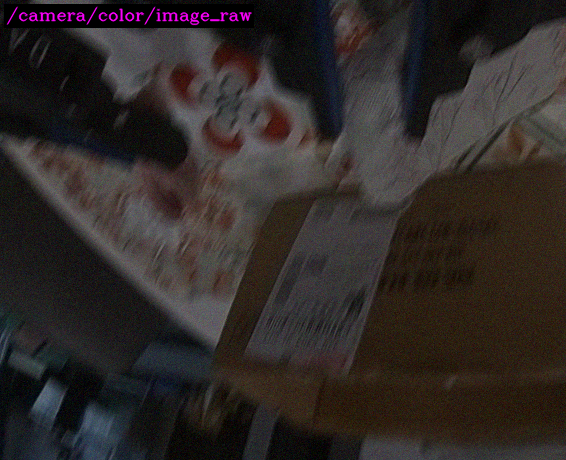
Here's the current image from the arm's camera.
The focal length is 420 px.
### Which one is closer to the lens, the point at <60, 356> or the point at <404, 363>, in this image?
The point at <404, 363>.

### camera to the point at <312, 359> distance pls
21.8 centimeters.

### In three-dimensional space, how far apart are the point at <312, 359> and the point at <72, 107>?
17.3 centimeters.

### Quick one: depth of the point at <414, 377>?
18.2 centimeters.

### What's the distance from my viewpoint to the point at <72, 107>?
10.1 centimeters.

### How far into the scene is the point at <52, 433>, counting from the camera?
321.1 centimeters.

